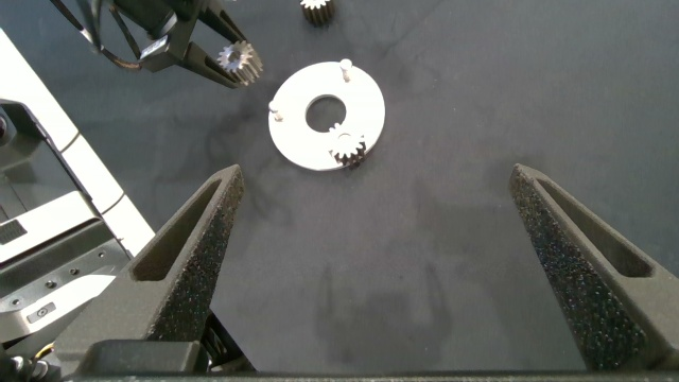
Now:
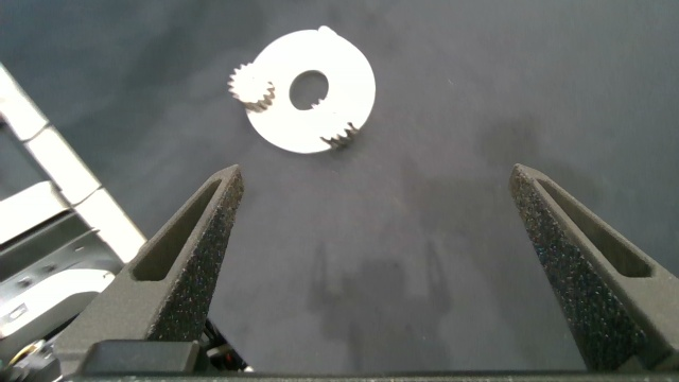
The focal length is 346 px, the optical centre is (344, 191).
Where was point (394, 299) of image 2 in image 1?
[398, 311]
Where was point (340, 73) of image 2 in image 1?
[355, 100]
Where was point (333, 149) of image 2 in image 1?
[345, 167]
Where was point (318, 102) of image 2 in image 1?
[335, 126]
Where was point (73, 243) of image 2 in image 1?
[98, 249]
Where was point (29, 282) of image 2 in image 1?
[55, 284]
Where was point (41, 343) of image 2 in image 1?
hidden
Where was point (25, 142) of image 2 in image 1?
[61, 152]
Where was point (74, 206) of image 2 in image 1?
[102, 214]
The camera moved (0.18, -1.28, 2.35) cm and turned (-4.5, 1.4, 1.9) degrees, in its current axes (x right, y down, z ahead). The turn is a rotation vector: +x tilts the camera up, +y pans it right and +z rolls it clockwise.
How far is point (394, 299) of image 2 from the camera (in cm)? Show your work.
In image 1: (398, 311)
Lens distortion: small
Without the rotation = (398, 311) rotated by (4.5, -1.4, -1.9) degrees = (392, 279)
Parallax in y = 279 - 299 = -20 px
Pixels from centre = 279 - 191 = 88 px
Depth = (focal length * move down - pixels from centre * move ahead) / parallax = (346 * (-1.28) - 88 * 2.35) / (-20) = (-442.88 - 206.8) / (-20) = -649.68 / (-20) = 32.5 cm
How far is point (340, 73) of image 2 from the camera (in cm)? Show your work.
In image 1: (355, 100)
Lens distortion: small
Without the rotation = (355, 100) rotated by (4.5, -1.4, -1.9) degrees = (343, 70)
Parallax in x = 343 - 340 = 3 px, too small to triangulate
Estimated depth: about 36.3 cm
